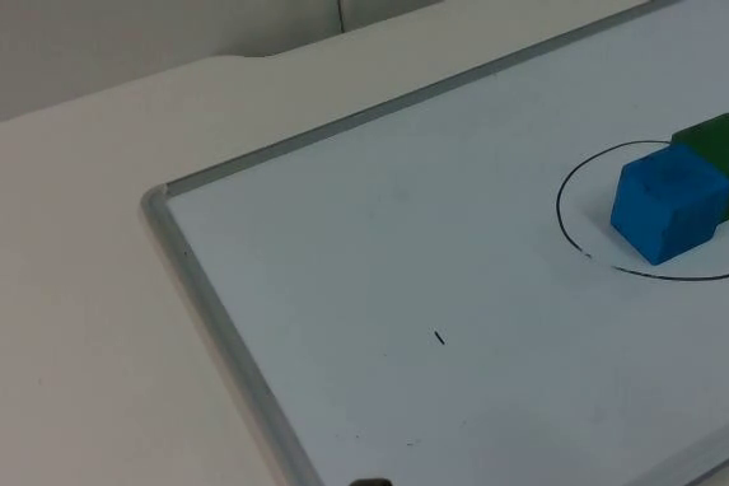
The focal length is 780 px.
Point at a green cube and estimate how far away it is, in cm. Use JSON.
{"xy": [725, 140], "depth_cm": 51.4}
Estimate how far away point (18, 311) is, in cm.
52.3
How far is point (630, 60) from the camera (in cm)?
67.6
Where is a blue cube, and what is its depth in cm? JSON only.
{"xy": [671, 191], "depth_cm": 48.7}
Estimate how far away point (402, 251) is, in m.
0.539
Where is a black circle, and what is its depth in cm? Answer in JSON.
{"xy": [626, 270], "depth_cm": 51.5}
